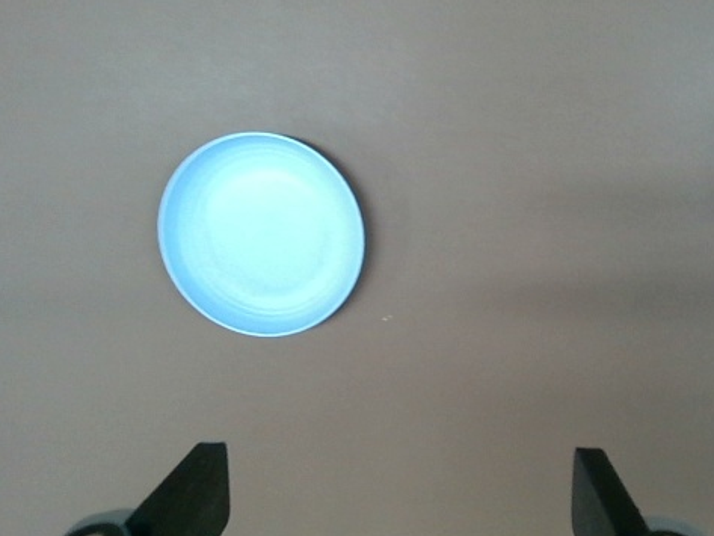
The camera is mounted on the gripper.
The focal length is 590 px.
Prompt: depth of the blue plate
Give it in centimetres.
Response: approximately 58 centimetres

Prompt: Does the blue plate surpass 40 centimetres in width?
Response: no

